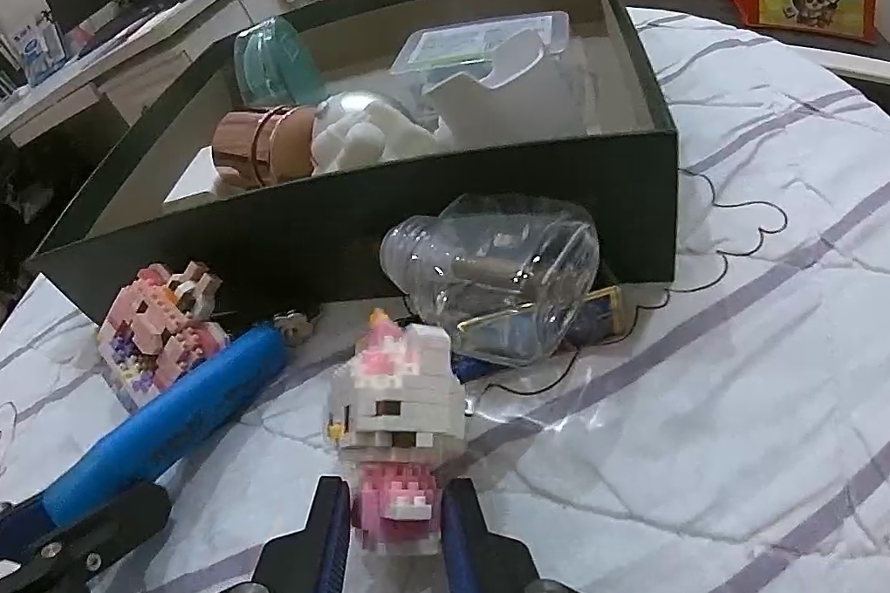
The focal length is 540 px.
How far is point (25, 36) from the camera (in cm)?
153.5
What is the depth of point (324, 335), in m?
0.195
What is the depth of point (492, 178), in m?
0.139
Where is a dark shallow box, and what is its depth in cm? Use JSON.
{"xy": [287, 245], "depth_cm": 17.9}
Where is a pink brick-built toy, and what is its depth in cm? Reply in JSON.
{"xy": [393, 398], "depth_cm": 11.9}
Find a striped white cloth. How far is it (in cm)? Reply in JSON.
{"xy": [811, 450], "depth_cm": 10.7}
